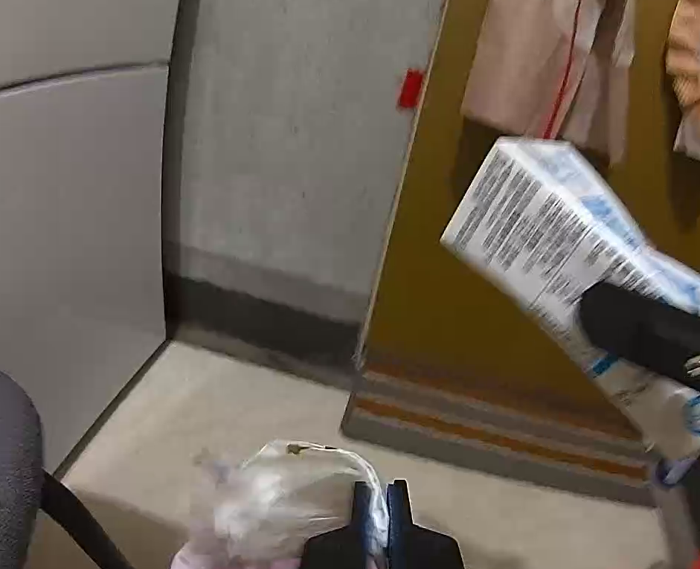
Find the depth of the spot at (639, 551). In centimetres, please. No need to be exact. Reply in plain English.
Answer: Along the camera's viewing axis, the spot at (639, 551) is 66 centimetres out.
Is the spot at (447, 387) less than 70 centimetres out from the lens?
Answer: No.
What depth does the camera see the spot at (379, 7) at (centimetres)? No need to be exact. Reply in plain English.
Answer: From the viewpoint of this photo, the spot at (379, 7) is 69 centimetres away.
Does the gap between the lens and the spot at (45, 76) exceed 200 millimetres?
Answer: Yes.
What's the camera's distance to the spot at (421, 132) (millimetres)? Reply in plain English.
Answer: Relative to the camera, the spot at (421, 132) sits at a depth of 727 millimetres.
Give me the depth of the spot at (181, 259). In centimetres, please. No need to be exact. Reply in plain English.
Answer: The distance from the camera to the spot at (181, 259) is 98 centimetres.
